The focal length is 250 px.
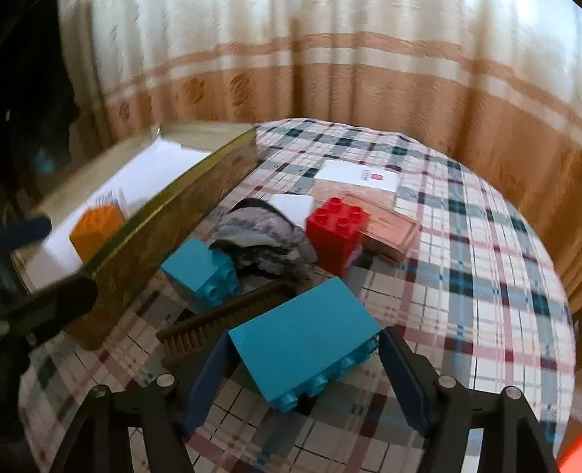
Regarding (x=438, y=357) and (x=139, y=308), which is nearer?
(x=438, y=357)

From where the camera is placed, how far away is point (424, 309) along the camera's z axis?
5.54 inches

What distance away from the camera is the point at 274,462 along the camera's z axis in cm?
8.1

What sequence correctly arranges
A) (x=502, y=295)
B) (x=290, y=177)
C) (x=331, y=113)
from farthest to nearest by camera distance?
(x=331, y=113), (x=290, y=177), (x=502, y=295)

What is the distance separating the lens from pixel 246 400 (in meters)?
0.11

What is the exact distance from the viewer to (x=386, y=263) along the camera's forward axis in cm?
17.5

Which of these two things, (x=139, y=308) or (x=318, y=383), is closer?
(x=318, y=383)

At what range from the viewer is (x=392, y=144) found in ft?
1.08

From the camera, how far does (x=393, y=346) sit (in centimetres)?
8.8

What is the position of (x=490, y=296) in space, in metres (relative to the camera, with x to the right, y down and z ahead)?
(0.146, 0.039, 0.137)

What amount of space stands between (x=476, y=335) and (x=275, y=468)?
14.0 centimetres

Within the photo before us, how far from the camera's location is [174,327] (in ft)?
0.42

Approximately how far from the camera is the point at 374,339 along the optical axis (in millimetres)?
104

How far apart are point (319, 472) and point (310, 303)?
85mm

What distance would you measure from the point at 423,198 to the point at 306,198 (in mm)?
129

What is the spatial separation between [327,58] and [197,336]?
1.593ft

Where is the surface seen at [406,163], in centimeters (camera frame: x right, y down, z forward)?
(14.6, -9.7, 28.9)

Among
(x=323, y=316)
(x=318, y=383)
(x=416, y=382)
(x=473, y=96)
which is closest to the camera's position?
(x=416, y=382)

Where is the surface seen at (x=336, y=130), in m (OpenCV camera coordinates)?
(0.071, -0.172, 0.373)

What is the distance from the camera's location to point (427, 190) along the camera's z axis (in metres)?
0.25

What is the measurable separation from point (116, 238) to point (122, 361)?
81 millimetres

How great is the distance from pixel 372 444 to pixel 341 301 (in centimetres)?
7.5

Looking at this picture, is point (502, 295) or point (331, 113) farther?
point (331, 113)
